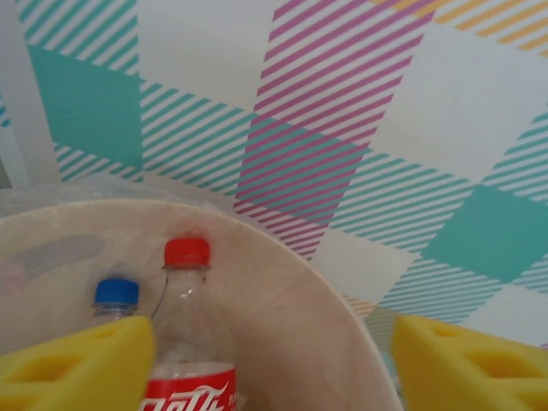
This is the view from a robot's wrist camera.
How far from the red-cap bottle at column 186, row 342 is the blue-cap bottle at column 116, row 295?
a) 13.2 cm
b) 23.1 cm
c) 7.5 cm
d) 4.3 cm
c
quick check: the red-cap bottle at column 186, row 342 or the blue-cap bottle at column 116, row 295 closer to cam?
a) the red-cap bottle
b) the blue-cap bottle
a
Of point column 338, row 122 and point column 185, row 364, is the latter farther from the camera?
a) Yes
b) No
b
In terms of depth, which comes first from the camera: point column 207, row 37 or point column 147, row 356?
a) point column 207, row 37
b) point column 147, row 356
b
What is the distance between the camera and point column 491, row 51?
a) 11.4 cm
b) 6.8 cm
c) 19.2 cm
c
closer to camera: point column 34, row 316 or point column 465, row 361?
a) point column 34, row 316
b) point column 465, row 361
b
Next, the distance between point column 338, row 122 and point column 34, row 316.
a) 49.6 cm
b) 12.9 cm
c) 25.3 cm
c
